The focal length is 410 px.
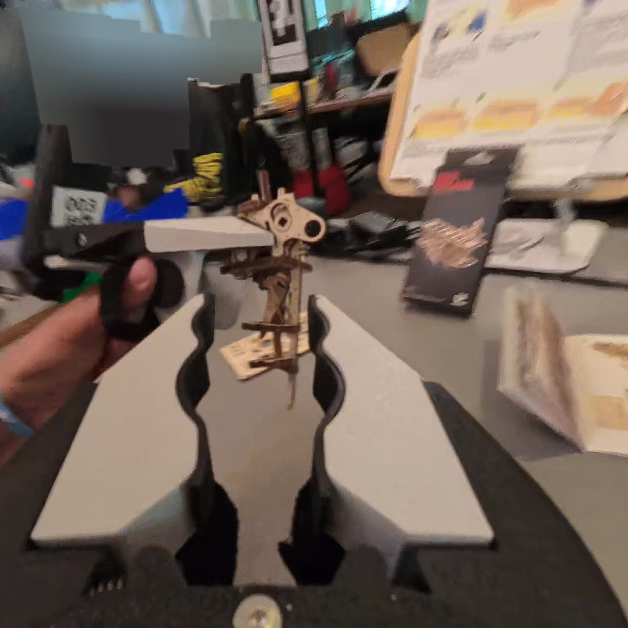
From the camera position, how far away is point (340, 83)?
4751 millimetres

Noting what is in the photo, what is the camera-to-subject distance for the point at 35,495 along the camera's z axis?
61 mm

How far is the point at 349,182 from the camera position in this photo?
11.919ft

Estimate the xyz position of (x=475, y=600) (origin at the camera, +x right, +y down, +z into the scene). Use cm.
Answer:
(2.1, 3.9, 5.6)

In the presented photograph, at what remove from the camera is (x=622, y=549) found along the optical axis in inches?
11.59

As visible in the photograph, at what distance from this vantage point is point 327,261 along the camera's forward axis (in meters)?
0.780

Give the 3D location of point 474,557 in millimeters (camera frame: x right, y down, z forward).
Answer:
(23, 36, 61)

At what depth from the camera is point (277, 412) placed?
454mm

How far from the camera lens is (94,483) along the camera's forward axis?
6.4cm

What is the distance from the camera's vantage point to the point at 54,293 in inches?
10.78

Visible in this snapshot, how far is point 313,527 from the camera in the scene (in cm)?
32.8
